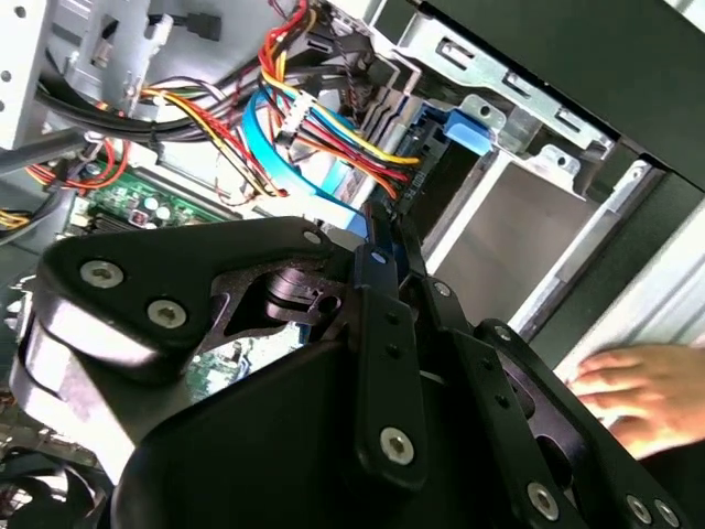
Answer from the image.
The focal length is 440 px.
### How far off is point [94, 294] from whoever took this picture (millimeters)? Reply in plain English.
Point [94, 294] has a depth from the camera of 67 millimeters.

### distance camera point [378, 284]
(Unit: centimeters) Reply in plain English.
The distance between the lens and point [378, 284] is 11.0 centimeters.

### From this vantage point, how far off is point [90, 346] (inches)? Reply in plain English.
The estimated depth of point [90, 346] from the camera is 2.6 inches.

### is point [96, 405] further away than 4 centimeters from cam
Yes

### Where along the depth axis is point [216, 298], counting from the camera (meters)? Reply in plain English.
Point [216, 298] has a depth from the camera of 0.090 meters.

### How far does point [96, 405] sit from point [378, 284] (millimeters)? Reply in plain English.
As the crow flies, point [378, 284] to point [96, 405] is 65 millimeters.

